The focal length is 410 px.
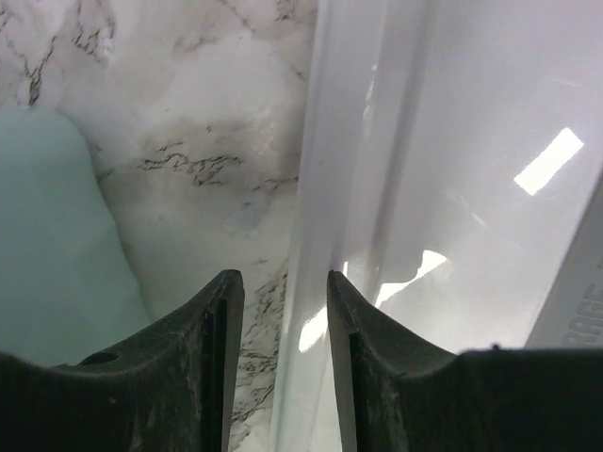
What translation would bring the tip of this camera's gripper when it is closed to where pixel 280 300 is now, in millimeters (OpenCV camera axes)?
(-3, 13, 32)

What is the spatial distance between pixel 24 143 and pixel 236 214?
0.075 m

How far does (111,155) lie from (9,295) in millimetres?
72

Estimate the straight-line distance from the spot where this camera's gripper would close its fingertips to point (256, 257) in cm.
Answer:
2.8

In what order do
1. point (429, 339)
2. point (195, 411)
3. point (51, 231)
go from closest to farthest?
1. point (195, 411)
2. point (51, 231)
3. point (429, 339)

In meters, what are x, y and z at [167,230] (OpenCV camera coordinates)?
(-0.057, 0.002, 0.174)

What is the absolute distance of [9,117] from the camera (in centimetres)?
12.8

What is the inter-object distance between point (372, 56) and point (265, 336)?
128mm

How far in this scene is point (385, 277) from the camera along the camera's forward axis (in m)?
0.168

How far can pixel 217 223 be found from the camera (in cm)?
16.9

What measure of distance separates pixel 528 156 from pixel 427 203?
37 millimetres

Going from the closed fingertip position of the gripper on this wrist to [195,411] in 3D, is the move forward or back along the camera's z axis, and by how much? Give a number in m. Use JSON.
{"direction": "back", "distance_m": 0.066}

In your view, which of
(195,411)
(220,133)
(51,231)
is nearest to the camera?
(195,411)

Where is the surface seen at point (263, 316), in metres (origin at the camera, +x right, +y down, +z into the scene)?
(-0.017, 0.041, 0.186)

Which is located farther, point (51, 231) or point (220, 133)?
point (220, 133)

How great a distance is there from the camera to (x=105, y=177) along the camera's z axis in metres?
0.166

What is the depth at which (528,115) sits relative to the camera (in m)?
0.134

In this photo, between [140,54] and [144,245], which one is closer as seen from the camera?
[140,54]

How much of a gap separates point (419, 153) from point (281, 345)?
10.8 centimetres

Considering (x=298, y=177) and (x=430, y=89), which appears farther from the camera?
(x=298, y=177)

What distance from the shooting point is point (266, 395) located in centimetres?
20.8

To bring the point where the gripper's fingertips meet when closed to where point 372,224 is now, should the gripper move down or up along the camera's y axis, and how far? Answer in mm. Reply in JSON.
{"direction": "up", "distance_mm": 20}

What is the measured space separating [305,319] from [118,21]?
5.38 inches

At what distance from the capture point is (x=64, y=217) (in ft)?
0.437

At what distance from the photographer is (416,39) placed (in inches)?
5.13

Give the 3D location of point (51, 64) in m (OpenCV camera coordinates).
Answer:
(-0.093, -0.060, 0.150)

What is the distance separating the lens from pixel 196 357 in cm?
8.4
